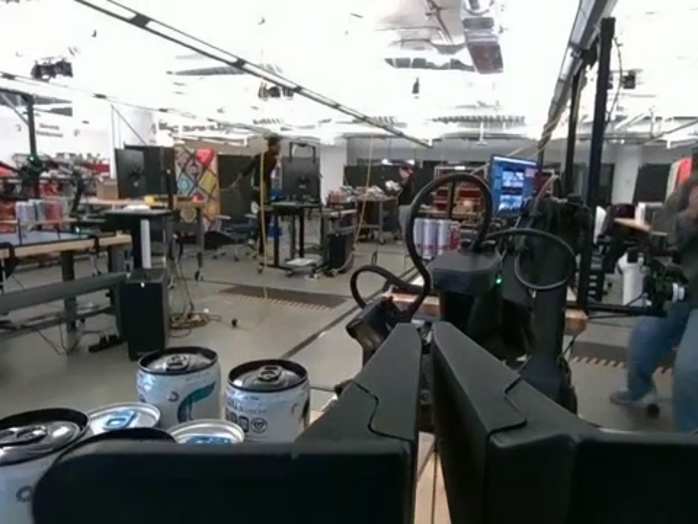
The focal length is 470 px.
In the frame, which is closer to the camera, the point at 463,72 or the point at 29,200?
the point at 29,200

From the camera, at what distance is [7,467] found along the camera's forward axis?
222mm

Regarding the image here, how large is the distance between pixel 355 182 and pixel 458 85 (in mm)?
1595

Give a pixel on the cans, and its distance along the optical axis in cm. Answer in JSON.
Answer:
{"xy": [269, 399], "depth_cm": 31.0}

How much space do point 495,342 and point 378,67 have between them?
207.98 inches

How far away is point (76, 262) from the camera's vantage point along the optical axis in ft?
12.80

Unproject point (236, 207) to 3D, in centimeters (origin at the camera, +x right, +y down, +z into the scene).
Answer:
(-133.1, -64.7, 570.7)

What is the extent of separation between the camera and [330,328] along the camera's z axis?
159.78 inches

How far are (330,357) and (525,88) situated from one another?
11.972 feet

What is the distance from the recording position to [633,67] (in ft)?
14.81

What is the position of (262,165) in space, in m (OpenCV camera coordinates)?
(-1.001, -1.127, 5.581)

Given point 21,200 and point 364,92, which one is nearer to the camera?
point 21,200

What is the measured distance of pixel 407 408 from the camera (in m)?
0.07

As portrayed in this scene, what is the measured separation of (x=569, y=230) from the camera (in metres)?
0.60

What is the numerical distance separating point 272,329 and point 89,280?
55.10 inches

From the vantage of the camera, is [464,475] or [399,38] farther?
[399,38]

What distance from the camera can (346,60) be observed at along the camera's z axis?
525.3 centimetres

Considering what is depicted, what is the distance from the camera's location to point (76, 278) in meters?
3.67
